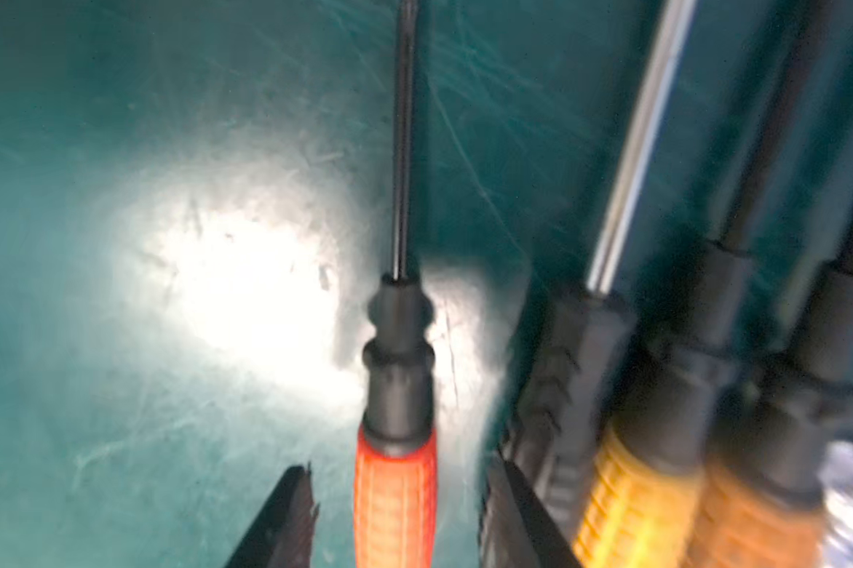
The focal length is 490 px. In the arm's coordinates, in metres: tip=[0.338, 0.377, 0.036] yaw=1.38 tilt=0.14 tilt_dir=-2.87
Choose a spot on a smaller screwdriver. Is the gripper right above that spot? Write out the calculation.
Smaller screwdriver: at (394, 474)
Where the gripper would land: (415, 501)
Error right in the picture ≈ -0.004 m
Error up in the picture ≈ 0.006 m
Picture right, in the arm's axes = (cos(yaw), sin(yaw)) = (cos(1.38), sin(1.38)) = (0.190, 0.982)
Picture up, in the arm's axes = (-sin(yaw), cos(yaw)) = (-0.982, 0.190)
Move = error right * picture right + error up * picture up = -0.004 * (0.190, 0.982) + 0.006 * (-0.982, 0.190) = (-0.007, -0.003) m
Target = tip + move = (0.338, 0.377) + (-0.007, -0.003) = (0.331, 0.374) m
Length of the move = sqrt((-0.007)^2 + (-0.003)^2) = 0.008 m
Lined up (within 0.02 m)? 0.008 < 0.02, so yes
